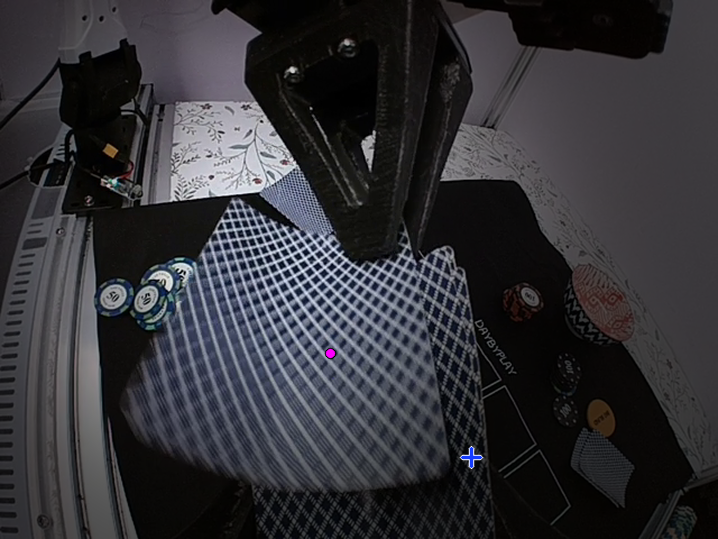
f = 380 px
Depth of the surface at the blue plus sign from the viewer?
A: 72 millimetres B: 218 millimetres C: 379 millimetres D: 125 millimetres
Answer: A
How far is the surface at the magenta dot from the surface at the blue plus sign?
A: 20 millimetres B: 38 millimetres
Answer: B
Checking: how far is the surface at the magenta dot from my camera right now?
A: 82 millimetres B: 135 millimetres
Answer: A
